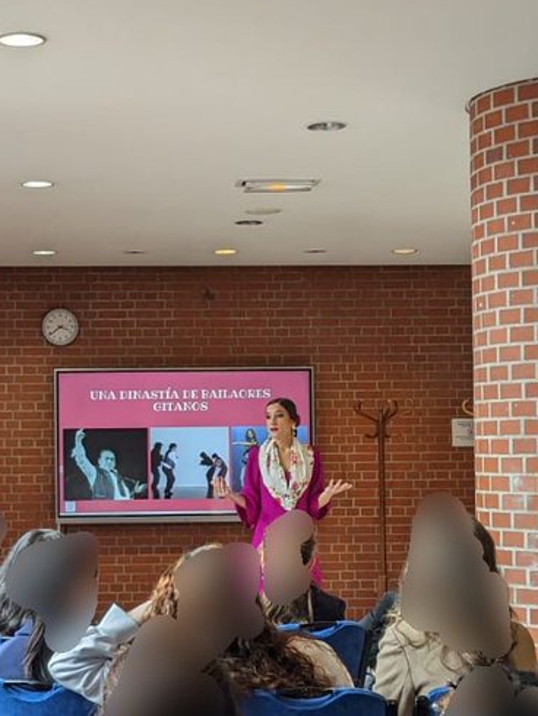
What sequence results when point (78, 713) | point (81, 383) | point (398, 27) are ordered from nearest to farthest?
1. point (78, 713)
2. point (398, 27)
3. point (81, 383)

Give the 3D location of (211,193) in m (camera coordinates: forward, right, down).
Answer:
(7.38, -0.33, -0.93)

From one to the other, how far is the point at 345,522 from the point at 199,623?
24.8 ft

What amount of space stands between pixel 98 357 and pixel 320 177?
364 centimetres

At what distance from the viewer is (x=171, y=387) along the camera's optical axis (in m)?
10.1

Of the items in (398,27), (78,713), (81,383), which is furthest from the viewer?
(81,383)

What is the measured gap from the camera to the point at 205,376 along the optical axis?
1018cm

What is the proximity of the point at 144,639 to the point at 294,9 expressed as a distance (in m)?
2.77

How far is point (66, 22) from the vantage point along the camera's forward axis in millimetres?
4265

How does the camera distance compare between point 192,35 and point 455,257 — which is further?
point 455,257

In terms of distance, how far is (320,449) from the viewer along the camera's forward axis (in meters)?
10.4

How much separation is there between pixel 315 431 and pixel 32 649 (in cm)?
708

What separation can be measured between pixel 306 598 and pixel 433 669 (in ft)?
4.24

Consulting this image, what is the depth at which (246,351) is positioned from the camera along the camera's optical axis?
1039 centimetres

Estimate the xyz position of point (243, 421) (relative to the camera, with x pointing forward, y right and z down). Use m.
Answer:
(10.22, -0.21, 0.51)

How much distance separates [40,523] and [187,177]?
4025 mm

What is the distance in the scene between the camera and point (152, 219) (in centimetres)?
820

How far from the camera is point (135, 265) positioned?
33.3 ft

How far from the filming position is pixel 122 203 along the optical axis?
7.59m

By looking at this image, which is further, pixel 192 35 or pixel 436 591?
pixel 192 35

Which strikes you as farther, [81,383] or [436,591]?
[81,383]

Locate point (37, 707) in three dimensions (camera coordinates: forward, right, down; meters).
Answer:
(2.99, -0.55, 0.83)

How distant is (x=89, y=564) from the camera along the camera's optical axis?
3554 mm
